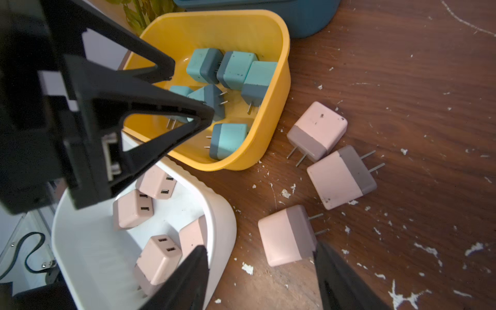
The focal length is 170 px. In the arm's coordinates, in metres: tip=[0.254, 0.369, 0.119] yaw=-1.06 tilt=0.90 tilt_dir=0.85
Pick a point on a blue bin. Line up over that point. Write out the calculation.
Blue bin: pixel (307, 15)
Where the gripper would land: (287, 244)
Gap right in the picture ≈ 0.042 m
Gap up in the picture ≈ 0.224 m
Picture right, in the arm's axes = (cos(yaw), sin(yaw)) = (cos(-1.06), sin(-1.06)) = (0.489, -0.872)
Picture up, in the arm's axes = (-sin(yaw), cos(yaw)) = (0.872, 0.489)
Move = gap right × picture right + gap up × picture up = 0.042 × (0.489, -0.872) + 0.224 × (0.872, 0.489) = (0.216, 0.073) m
New position = tip + move = (0.254, 0.369) + (0.216, 0.073) = (0.470, 0.442) m
Length of the move = √(0.216² + 0.073²) = 0.228 m
Lined up before the move (within 0.02 m)? 0.228 ≥ 0.02, so no
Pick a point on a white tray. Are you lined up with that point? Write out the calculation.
White tray: pixel (97, 253)
Where the gripper would land: (287, 244)
Gap right in the picture ≈ -0.257 m
Gap up in the picture ≈ -0.020 m
Picture right, in the arm's axes = (cos(yaw), sin(yaw)) = (cos(-1.06), sin(-1.06)) = (0.489, -0.872)
Picture up, in the arm's axes = (-sin(yaw), cos(yaw)) = (0.872, 0.489)
Move = gap right × picture right + gap up × picture up = -0.257 × (0.489, -0.872) + (-0.020) × (0.872, 0.489) = (-0.143, 0.214) m
New position = tip + move = (0.254, 0.369) + (-0.143, 0.214) = (0.111, 0.583) m
Length of the move = √((-0.143)² + 0.214²) = 0.257 m
Lined up (within 0.02 m)? 0.257 ≥ 0.02, so no
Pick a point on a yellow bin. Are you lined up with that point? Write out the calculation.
Yellow bin: pixel (250, 30)
Where the gripper would land: (287, 244)
Gap right in the picture ≈ -0.021 m
Gap up in the picture ≈ 0.214 m
Picture right, in the arm's axes = (cos(yaw), sin(yaw)) = (cos(-1.06), sin(-1.06)) = (0.489, -0.872)
Picture up, in the arm's axes = (-sin(yaw), cos(yaw)) = (0.872, 0.489)
Move = gap right × picture right + gap up × picture up = -0.021 × (0.489, -0.872) + 0.214 × (0.872, 0.489) = (0.176, 0.123) m
New position = tip + move = (0.254, 0.369) + (0.176, 0.123) = (0.430, 0.492) m
Length of the move = √(0.176² + 0.123²) = 0.215 m
Lined up (within 0.02 m)? 0.215 ≥ 0.02, so no
